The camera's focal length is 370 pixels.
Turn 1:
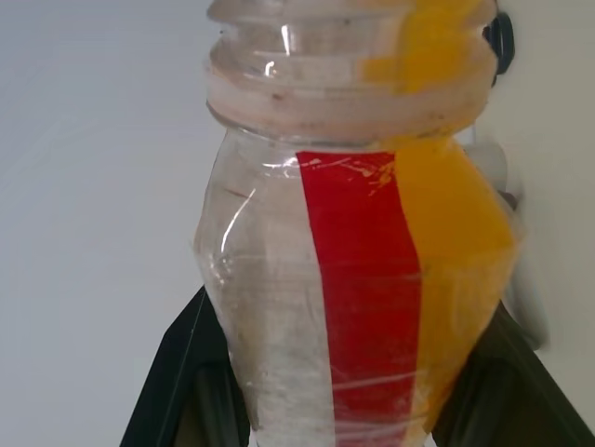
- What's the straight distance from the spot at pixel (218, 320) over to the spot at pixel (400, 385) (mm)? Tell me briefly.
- Approximately 34 millimetres.
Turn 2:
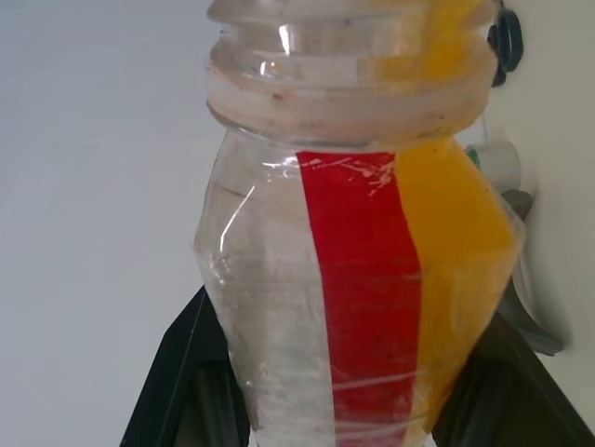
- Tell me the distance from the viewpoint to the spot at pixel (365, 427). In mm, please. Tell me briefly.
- I'd say 65 millimetres.
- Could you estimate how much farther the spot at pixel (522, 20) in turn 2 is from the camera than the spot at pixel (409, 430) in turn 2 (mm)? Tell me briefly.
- It's 302 millimetres deeper.
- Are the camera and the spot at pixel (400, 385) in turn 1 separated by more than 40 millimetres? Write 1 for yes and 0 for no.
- 1
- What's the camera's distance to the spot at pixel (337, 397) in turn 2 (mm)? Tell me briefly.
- 64 millimetres or so.
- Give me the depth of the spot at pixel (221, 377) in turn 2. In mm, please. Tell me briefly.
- About 63 millimetres from the camera.
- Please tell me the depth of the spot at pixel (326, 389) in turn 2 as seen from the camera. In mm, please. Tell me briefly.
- 63 millimetres, roughly.
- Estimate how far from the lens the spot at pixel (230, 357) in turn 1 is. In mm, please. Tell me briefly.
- Its depth is about 68 millimetres.
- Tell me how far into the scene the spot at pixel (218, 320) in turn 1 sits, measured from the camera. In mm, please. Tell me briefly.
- It's about 67 millimetres away.
